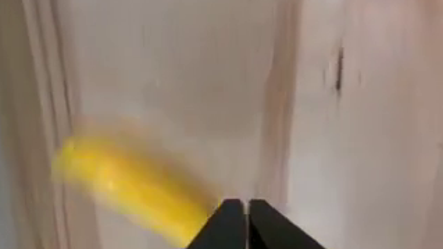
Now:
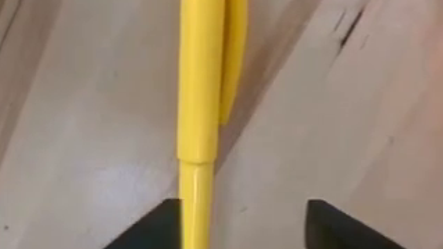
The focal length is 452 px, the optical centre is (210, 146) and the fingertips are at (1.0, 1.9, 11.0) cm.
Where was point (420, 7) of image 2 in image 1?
[402, 19]
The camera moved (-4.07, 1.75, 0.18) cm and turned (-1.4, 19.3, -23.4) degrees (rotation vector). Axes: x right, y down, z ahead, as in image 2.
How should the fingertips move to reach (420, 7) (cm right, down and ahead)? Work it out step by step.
In image 1: (402, 19)
Lens distortion: small
With the camera's turn undone = (402, 19) rotated by (1.4, -19.3, 23.4) degrees = (276, 70)
Shift in x = 276 - 420 = -144 px
Pixels from centre = 276 - 210 = 66 px
Depth = (focal length * move right - pixels from centre * move ahead) / shift = (452 * (-4.07) - 66 * 0.18) / (-144) = (-1839.64 - 11.88) / (-144) = -1851.52 / (-144) = 12.9 cm
Right of the camera = (x - centre x) * depth / focal length = (420 - 210) * 12.9 / 452 = 6.0 cm
Down from the camera = (y - centre y) * depth / focal length = (7 - 146) * 12.9 / 452 = -4.0 cm
Offset = (right, down, depth) - fingertips = (6.0, -4.0, 12.9) - (1.0, 1.9, 11.0) = (5.0, -5.9, 1.9) cm
Between the fingers? no
